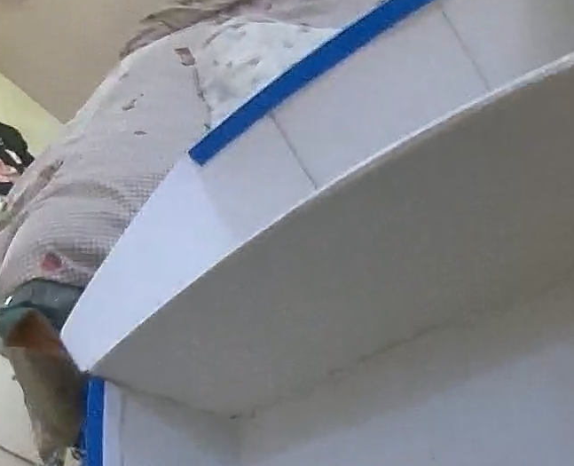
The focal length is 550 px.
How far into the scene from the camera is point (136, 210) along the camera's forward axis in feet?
2.23

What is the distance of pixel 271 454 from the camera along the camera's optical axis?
34.4cm

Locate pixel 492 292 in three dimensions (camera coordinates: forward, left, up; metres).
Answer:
(0.265, -0.105, -0.029)

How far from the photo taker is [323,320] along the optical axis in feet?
0.93

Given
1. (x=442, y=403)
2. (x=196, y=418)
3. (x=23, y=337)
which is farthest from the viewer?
(x=23, y=337)

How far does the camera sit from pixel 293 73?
1.472 ft

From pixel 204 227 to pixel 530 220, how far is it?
313 mm

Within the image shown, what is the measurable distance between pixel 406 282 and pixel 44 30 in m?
1.80

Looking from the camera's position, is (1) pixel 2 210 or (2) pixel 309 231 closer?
(2) pixel 309 231

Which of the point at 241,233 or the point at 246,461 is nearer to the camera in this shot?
the point at 246,461

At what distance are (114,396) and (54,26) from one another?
1.68 metres

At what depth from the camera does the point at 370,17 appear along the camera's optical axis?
40.8cm

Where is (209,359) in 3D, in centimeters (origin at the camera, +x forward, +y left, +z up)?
(31.3, 4.6, -7.1)

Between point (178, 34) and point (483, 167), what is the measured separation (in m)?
1.16

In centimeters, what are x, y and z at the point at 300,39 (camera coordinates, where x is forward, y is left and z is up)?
(102.1, -0.5, 37.8)

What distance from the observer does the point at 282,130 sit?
1.520 ft

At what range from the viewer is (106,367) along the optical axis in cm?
31.1

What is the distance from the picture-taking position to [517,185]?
20.8 centimetres

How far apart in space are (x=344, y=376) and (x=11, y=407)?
270.8 centimetres

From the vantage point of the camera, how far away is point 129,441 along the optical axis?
309 mm

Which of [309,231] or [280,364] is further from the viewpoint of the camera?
[280,364]

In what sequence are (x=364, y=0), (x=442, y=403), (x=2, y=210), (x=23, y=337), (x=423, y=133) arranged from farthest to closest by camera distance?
(x=364, y=0) → (x=2, y=210) → (x=23, y=337) → (x=442, y=403) → (x=423, y=133)

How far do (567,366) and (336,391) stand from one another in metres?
0.15
